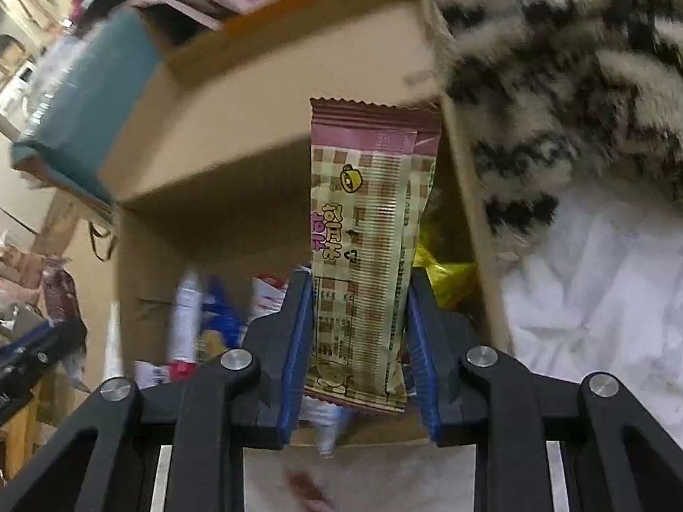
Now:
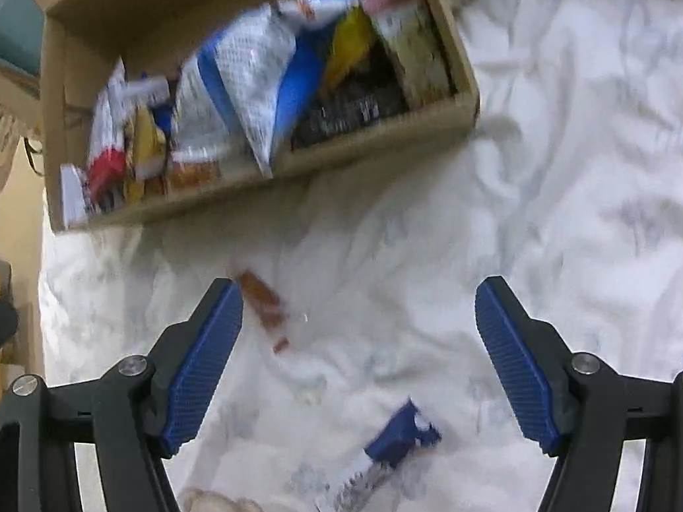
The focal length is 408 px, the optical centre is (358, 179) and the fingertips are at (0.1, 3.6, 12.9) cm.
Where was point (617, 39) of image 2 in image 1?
[664, 310]
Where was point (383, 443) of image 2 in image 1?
out of view
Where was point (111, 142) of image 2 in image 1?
[186, 357]
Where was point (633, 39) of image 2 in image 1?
[679, 308]
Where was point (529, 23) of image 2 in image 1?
[585, 281]
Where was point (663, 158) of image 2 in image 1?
[678, 428]
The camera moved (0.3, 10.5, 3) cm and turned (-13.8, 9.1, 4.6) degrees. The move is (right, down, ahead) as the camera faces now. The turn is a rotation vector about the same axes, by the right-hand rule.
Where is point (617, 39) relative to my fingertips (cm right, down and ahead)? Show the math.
In image 1: (664, 310)
Lens distortion: too large to triangulate
Estimated depth ≈ 20.8 cm
Right of the camera ≈ 16.4 cm
Down from the camera ≈ -8.8 cm
From the fingertips = (right, down, depth) − fingertips = (16.4, -8.8, 20.8) − (0.1, 3.6, 12.9) = (16.3, -12.4, 7.9) cm
Would closing now pinch that exact spot? no
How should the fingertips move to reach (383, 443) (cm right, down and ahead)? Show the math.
In image 1: out of view, so can't triangulate
Estimated depth ≈ 18.1 cm
Right of the camera ≈ 1.3 cm
Down from the camera ≈ 13.8 cm
From the fingertips = (right, down, depth) − fingertips = (1.3, 13.8, 18.1) − (0.1, 3.6, 12.9) = (1.2, 10.2, 5.2) cm
Would closing now pinch that exact spot? no
